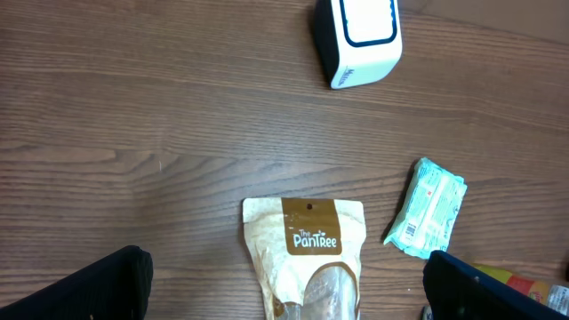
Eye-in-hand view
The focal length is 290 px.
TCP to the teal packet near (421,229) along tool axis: 21.5 cm.
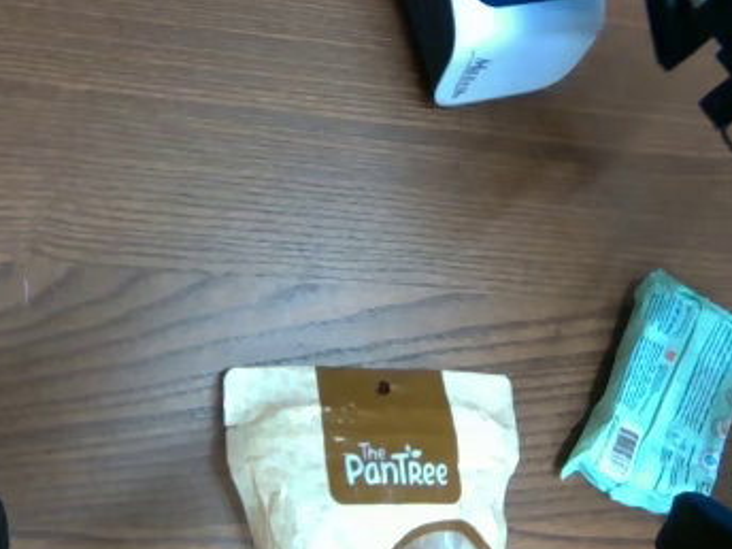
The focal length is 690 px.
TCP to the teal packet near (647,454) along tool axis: 21.1 cm.
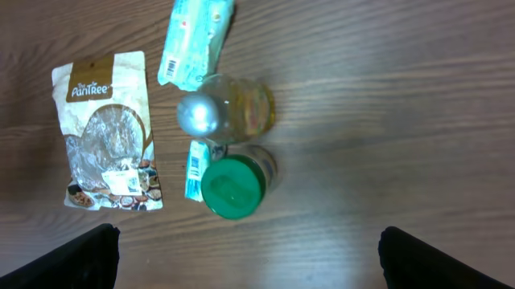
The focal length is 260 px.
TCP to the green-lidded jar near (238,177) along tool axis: 15.4 cm.
